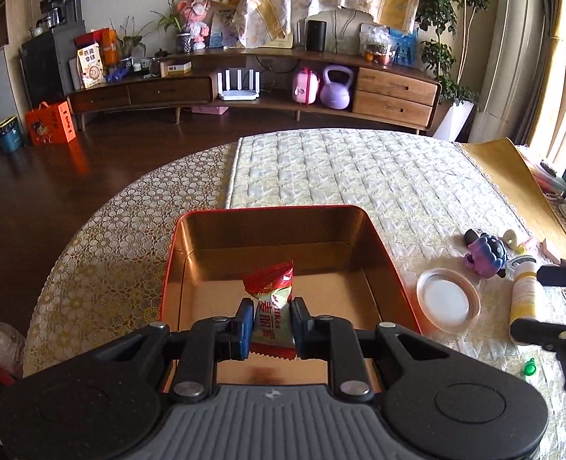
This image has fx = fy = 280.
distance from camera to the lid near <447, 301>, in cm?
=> Depth: 26.8cm.
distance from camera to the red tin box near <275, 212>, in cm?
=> Depth: 26.7cm.
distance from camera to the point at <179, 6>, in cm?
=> Depth: 132.3cm.
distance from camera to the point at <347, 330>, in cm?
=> Depth: 9.0cm.
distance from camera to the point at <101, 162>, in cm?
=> Depth: 135.6cm.
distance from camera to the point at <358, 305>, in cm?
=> Depth: 25.8cm.
